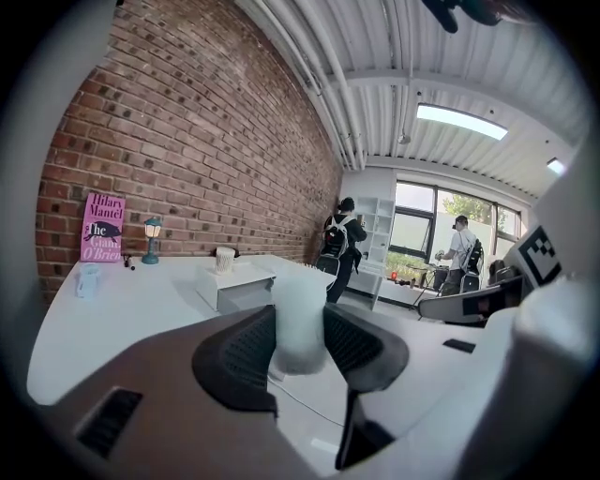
**What is the distance between the camera and the small white cylinder at (x=301, y=313)?**
9 centimeters.

**Roughly how far is pixel (x=298, y=199) from the small white cylinder at (x=301, y=313) in the actual scene?**
152 centimeters.

**Please tell me the depth of pixel (x=420, y=227) as seen from the camera.**
257 centimeters.

**What distance separates pixel (x=390, y=276) from pixel (x=292, y=165)?**
294 centimeters.

**Is distance camera to pixel (x=298, y=199) smaller than 97 centimeters? Yes or no?**
No.

**Need depth of pixel (x=276, y=240) from the camera.**
132 centimeters.

**Which is more close to camera, pixel (x=292, y=165) or pixel (x=374, y=257)?**
Pixel (x=292, y=165).

**How far is pixel (x=360, y=322) from where the picture was taken?**
7 centimeters.

